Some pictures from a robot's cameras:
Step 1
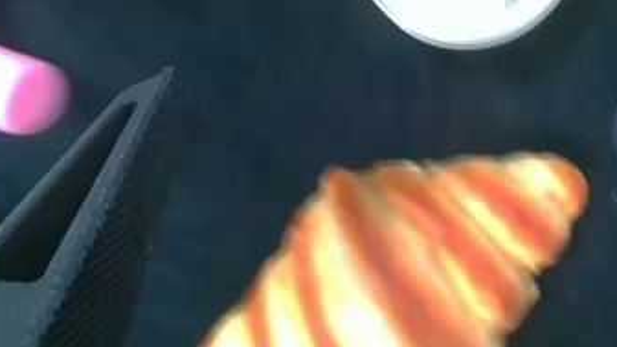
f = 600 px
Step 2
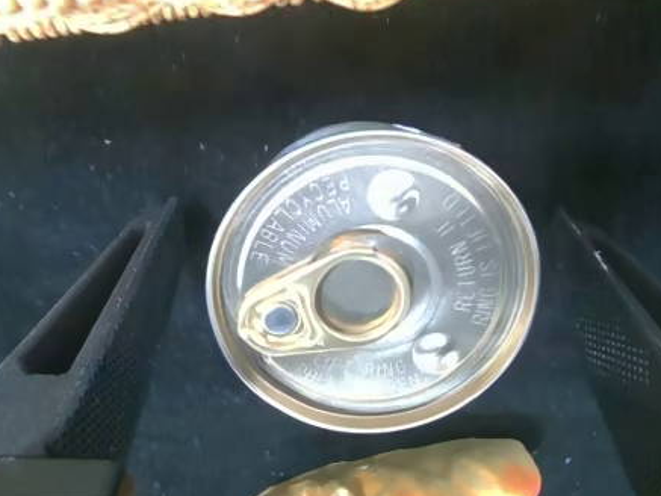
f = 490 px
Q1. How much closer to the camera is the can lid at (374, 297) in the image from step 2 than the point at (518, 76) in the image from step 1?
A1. 102 mm

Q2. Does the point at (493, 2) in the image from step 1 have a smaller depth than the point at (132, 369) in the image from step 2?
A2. nope

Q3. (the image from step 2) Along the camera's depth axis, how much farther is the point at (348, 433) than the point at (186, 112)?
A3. 33 mm

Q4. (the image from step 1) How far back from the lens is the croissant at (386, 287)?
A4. 179 mm

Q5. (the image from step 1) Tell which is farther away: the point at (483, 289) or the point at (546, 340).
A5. the point at (546, 340)

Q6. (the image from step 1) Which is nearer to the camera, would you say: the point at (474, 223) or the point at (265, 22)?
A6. the point at (474, 223)

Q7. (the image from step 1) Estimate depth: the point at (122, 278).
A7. 103 mm

